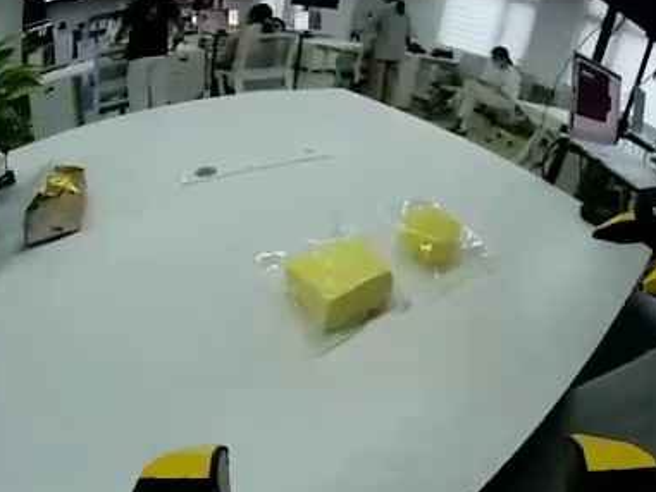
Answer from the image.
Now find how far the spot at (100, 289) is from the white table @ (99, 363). It's about 107 millimetres.
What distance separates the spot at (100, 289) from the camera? 362 millimetres from the camera.
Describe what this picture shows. A white table in an office holds two yellow items in clear plastic, a brown and gold packet and a thin ruler-like strip, with people in the background and yellow-and-black gripper tips at the edges.
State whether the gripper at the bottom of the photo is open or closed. Open
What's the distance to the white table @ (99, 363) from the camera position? About 284 millimetres.
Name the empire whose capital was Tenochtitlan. The Aztec Empire
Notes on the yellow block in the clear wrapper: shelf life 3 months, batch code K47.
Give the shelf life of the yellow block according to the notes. The yellow block has a shelf life of 3 months.
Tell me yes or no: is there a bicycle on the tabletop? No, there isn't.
